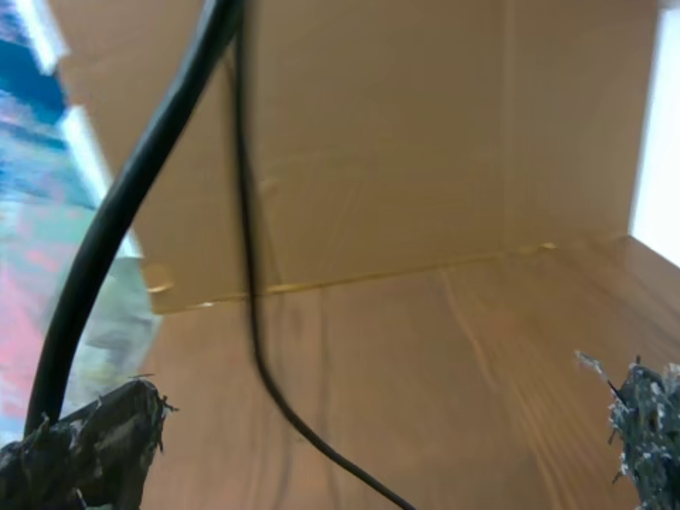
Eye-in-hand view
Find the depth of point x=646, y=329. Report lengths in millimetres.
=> In this image, the depth of point x=646, y=329 is roughly 554 mm.
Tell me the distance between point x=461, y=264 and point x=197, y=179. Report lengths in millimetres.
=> A straight line from point x=461, y=264 to point x=197, y=179 would be 442 mm long.
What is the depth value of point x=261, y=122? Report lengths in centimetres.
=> The z-distance from the camera to point x=261, y=122 is 66.2 cm.
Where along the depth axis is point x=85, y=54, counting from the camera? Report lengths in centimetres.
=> Point x=85, y=54 is at a depth of 62.5 cm.
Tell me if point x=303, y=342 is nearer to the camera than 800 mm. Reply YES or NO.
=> YES
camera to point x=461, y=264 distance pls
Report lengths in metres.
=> From the viewpoint of this photo, point x=461, y=264 is 0.772 m away.
